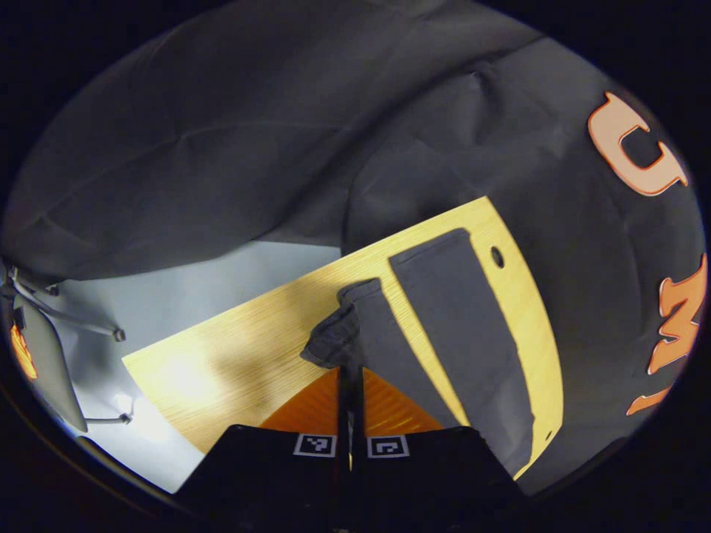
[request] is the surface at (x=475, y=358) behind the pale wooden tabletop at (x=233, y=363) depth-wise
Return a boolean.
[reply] True
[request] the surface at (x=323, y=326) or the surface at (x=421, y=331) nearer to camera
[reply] The closer one is the surface at (x=323, y=326).
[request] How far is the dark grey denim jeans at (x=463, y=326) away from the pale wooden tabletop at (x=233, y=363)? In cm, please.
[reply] It comes to 28.9 centimeters.
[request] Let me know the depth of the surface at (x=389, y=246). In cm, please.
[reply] It's roughly 29.9 centimeters from the lens.
